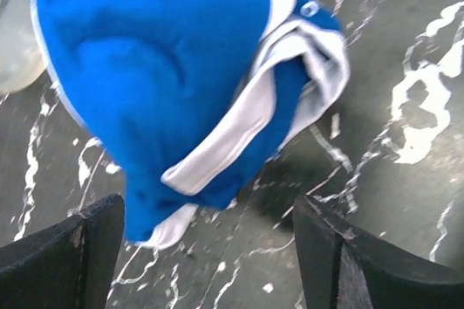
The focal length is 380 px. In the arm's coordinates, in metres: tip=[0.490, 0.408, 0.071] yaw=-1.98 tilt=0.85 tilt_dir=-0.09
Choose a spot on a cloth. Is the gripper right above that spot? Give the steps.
Cloth: at (196, 53)
Where the gripper would land: (231, 190)
Error right in the picture ≈ -0.001 m
Error up in the picture ≈ 0.056 m
Picture right, in the arm's axes = (cos(yaw), sin(yaw)) = (cos(-1.98), sin(-1.98)) = (-0.398, -0.917)
Picture up, in the arm's axes = (-sin(yaw), cos(yaw)) = (0.917, -0.398)
Move = error right * picture right + error up * picture up = -0.001 * (-0.398, -0.917) + 0.056 * (0.917, -0.398) = (0.052, -0.021) m
Target = tip + move = (0.490, 0.408) + (0.052, -0.021) = (0.542, 0.387) m
Length of the move = sqrt(0.052^2 + (-0.021)^2) = 0.056 m
Lined up (within 0.02 m)? 0.056 >= 0.02, so no
